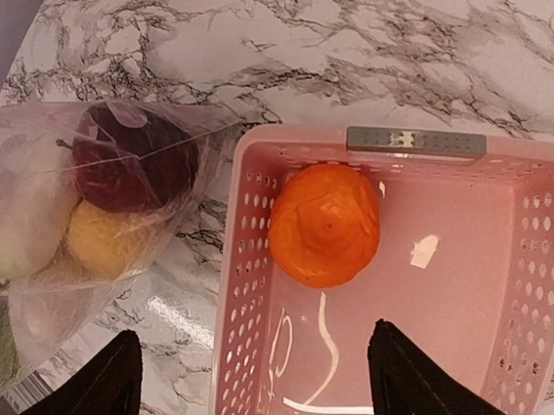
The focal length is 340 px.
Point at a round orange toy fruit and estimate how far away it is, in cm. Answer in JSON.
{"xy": [325, 229], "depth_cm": 20.3}
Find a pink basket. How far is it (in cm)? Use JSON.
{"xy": [466, 272], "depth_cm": 21.0}
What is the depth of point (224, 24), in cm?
31.2
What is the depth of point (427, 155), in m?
0.172
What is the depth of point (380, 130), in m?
0.171
